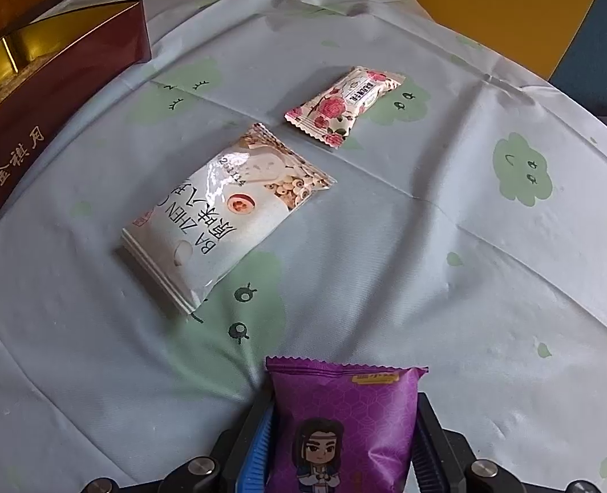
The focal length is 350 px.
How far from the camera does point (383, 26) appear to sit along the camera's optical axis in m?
0.248

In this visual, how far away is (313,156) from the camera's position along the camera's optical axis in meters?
0.171

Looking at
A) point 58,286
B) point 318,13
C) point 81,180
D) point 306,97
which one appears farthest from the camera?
point 318,13

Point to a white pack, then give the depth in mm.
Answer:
(223, 211), 136 mm

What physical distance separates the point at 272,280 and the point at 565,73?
2.706 ft

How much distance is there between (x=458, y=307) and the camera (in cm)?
13.5

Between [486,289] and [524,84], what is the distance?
219mm

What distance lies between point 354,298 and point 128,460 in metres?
0.107

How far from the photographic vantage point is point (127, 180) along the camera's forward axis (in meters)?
0.159

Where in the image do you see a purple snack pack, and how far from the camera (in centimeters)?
[347,447], 8.4 centimeters

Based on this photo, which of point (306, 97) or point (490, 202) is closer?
point (490, 202)

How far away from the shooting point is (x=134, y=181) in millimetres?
159

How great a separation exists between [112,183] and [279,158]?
3.38 inches

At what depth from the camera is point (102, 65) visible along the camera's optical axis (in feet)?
0.595

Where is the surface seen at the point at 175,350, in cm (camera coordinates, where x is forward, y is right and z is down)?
(12.0, -4.8, 3.6)

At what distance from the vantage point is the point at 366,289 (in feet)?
0.449

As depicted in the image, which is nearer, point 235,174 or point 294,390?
point 294,390

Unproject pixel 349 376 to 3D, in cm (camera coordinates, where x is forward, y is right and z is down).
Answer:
(10.4, 1.4, 4.1)

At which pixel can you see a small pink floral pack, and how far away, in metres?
(343,106), 0.177 metres

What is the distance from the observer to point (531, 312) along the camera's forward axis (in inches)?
5.33
